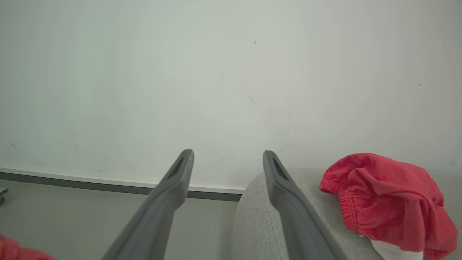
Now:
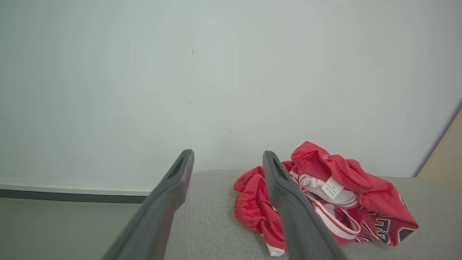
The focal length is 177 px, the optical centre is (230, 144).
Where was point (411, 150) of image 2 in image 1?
out of view
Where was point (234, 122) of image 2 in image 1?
[299, 115]
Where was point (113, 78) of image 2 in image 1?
[179, 79]
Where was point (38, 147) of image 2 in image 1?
[117, 147]
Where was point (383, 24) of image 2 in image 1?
out of view
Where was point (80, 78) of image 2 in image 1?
[151, 82]
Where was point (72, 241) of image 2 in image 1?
hidden
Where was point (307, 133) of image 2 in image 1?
[387, 125]
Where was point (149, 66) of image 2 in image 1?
[212, 63]
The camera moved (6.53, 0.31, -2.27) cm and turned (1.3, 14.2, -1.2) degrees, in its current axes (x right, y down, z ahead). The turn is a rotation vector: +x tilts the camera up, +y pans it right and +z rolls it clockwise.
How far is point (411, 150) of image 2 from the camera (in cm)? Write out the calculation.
Match in image 1: out of view, so can't triangulate
Depth ~ 93.0 cm
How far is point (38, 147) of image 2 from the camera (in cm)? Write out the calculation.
Match in image 1: (117, 147)
Lens distortion: too large to triangulate
Depth ~ 54.5 cm
